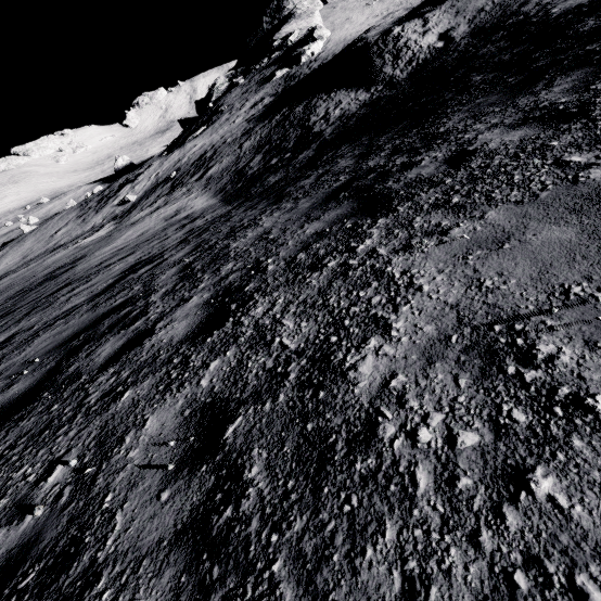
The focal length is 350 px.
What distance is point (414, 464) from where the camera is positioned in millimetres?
1185

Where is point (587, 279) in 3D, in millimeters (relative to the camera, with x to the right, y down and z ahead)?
(1288, -97, 1563)

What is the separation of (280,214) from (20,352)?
4.62m

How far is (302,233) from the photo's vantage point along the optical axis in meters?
4.23

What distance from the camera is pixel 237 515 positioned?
4.28ft

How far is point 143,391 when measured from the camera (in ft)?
7.95

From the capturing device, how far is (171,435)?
73.7 inches

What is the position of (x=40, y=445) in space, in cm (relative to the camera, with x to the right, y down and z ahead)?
(-178, 99, 240)

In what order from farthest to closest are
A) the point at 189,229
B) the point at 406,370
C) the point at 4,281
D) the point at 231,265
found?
the point at 4,281 > the point at 189,229 > the point at 231,265 > the point at 406,370

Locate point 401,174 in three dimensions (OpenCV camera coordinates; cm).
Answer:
(135, -168, 456)

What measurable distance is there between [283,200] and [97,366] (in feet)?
16.6

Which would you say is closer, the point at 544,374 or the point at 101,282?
the point at 544,374

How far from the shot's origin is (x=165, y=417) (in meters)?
2.04

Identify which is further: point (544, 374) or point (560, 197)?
point (560, 197)

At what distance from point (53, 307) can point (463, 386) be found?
9026 millimetres

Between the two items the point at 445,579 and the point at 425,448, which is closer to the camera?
the point at 445,579

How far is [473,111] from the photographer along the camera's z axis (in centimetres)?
618

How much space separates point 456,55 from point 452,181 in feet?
45.7

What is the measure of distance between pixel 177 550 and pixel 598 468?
1376 mm

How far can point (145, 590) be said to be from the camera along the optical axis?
3.98 feet

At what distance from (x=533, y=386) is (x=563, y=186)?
1838 millimetres

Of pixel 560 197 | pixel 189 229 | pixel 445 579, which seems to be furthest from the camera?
pixel 189 229

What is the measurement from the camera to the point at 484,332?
1.55 m
